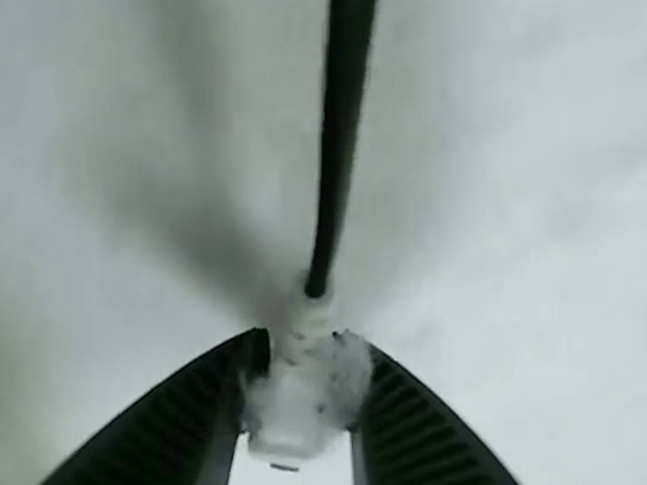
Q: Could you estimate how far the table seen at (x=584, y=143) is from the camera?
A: 4.3 inches.
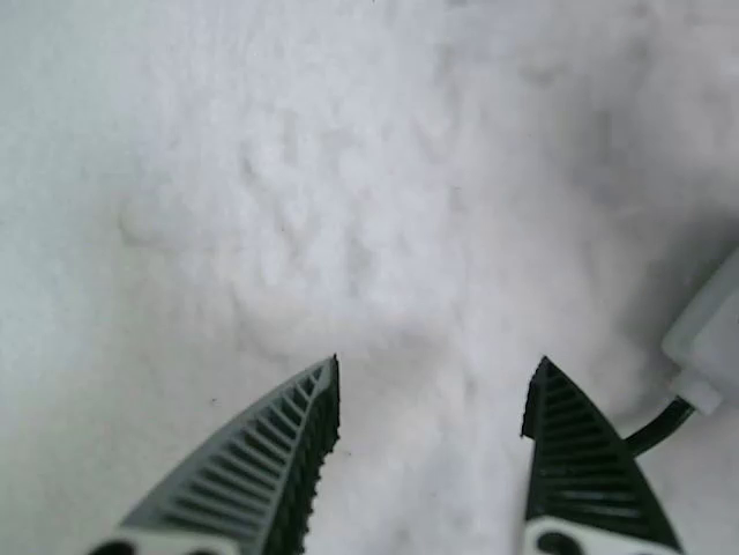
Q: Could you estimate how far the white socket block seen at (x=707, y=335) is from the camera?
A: 5.2 inches.
